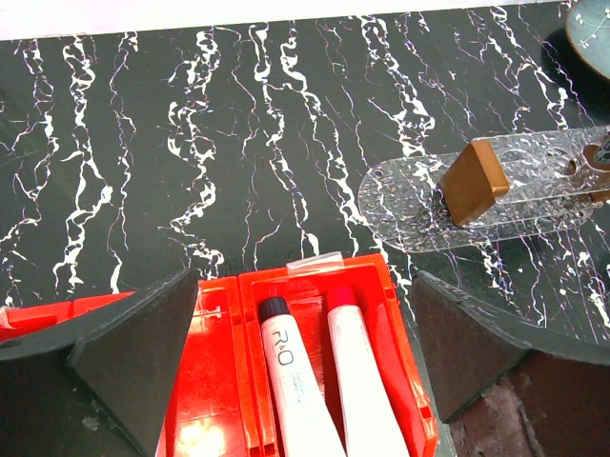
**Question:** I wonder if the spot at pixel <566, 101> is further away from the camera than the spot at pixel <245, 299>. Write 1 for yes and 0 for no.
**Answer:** 1

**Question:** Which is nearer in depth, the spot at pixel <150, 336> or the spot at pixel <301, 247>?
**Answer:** the spot at pixel <150, 336>

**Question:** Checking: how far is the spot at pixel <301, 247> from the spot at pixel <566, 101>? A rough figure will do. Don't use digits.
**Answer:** four hundred thirty-five millimetres

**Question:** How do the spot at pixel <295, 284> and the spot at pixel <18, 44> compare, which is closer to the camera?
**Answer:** the spot at pixel <295, 284>

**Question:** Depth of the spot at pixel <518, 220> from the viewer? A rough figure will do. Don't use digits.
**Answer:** four hundred fifteen millimetres

